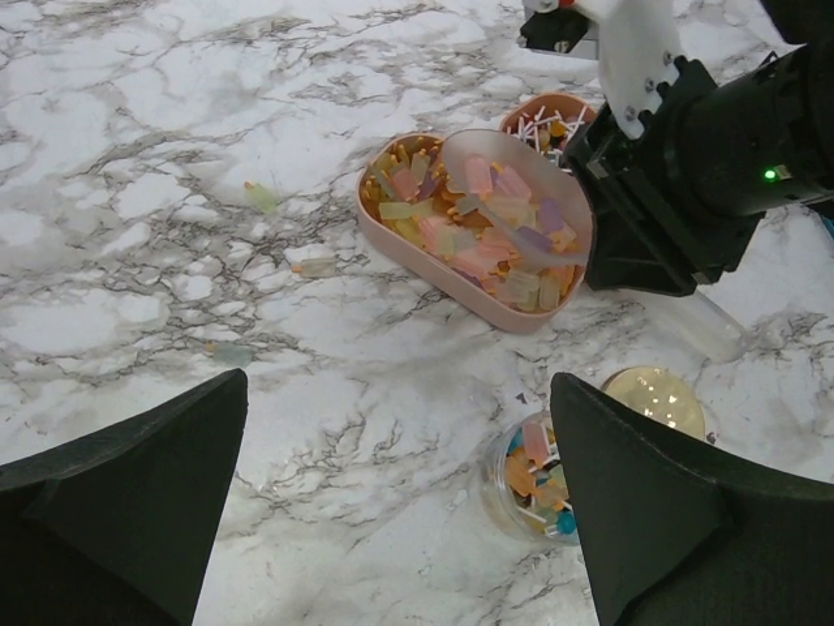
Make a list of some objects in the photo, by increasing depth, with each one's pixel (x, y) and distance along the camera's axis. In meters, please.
glass jar: [521, 475], 0.350 m
gold jar lid: [660, 395], 0.394 m
small pink container: [390, 243], 0.404 m

